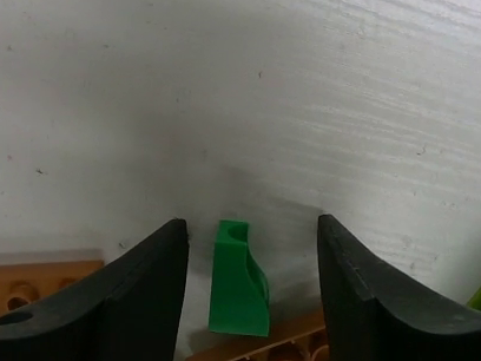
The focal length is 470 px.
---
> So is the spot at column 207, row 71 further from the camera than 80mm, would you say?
yes
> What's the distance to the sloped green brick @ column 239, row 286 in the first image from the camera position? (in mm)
Looks like 143mm.
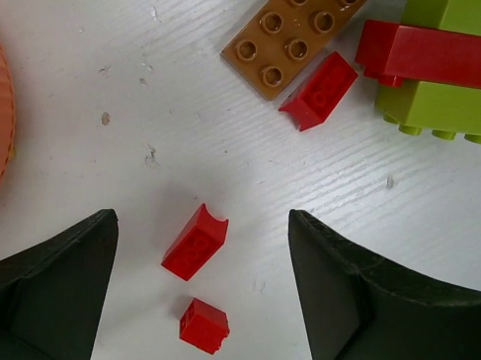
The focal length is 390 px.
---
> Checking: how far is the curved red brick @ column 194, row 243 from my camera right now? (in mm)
The depth is 177mm.
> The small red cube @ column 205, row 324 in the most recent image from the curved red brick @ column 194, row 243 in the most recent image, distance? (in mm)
That's roughly 42mm.
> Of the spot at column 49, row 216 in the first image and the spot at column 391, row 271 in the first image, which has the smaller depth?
The spot at column 391, row 271 in the first image is closest.
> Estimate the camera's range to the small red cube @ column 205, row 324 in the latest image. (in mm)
It's about 186mm away.
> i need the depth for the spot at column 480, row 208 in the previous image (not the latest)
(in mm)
It's 146mm away.
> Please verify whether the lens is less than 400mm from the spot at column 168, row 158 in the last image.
yes
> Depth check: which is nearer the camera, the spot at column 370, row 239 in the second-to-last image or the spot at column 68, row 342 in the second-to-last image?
The closer one is the spot at column 68, row 342 in the second-to-last image.
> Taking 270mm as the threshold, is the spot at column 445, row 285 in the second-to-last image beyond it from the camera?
no
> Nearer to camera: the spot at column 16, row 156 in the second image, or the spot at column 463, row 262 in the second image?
It's the spot at column 16, row 156 in the second image.
